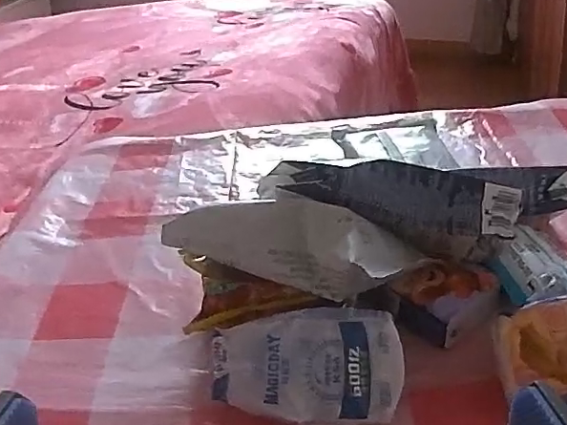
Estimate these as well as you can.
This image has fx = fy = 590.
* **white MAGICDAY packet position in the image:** x=311, y=370
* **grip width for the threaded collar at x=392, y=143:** No threaded collar in this image
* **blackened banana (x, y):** Not in view
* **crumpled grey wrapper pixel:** x=283, y=250
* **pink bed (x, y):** x=42, y=103
